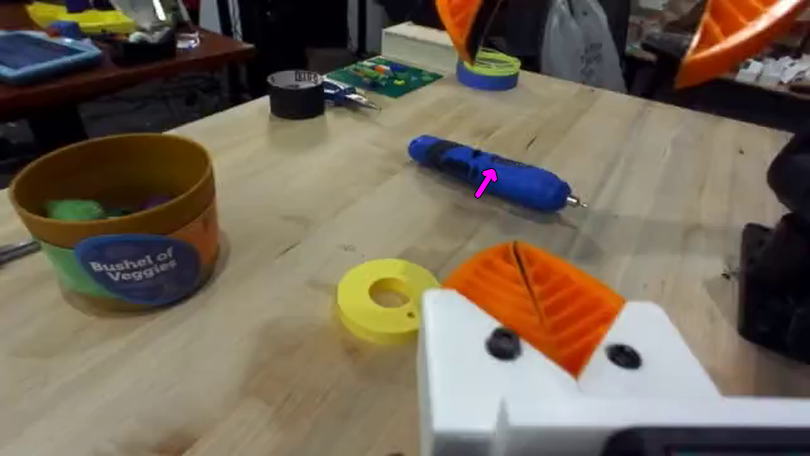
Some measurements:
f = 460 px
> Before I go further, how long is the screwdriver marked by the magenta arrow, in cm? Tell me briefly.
That's around 22.1 cm.
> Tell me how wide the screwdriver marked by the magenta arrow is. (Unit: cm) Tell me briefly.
About 4.5 cm.
